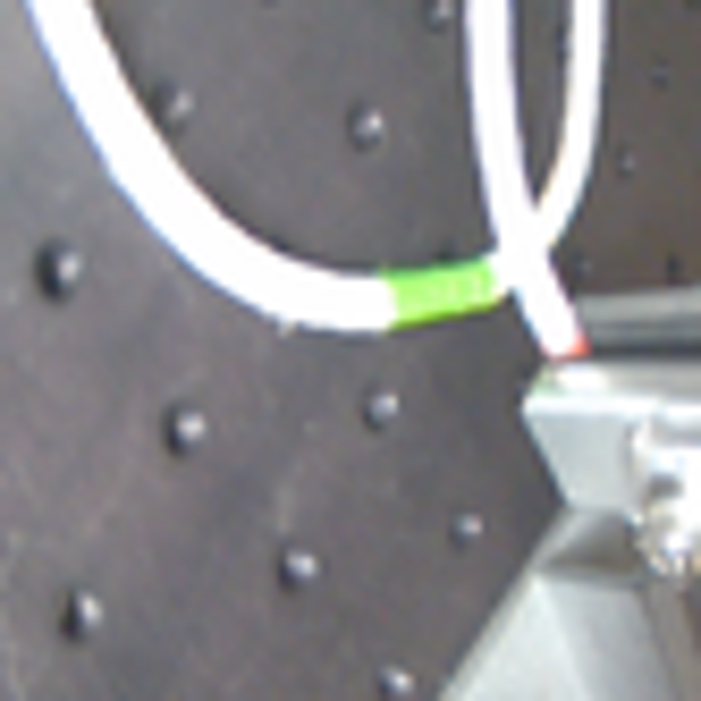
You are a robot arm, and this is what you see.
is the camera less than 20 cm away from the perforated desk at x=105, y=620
yes

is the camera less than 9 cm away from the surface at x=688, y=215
no

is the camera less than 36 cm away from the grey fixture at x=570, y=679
yes

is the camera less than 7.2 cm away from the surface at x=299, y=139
no

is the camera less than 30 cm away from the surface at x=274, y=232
yes

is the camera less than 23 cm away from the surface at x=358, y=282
yes

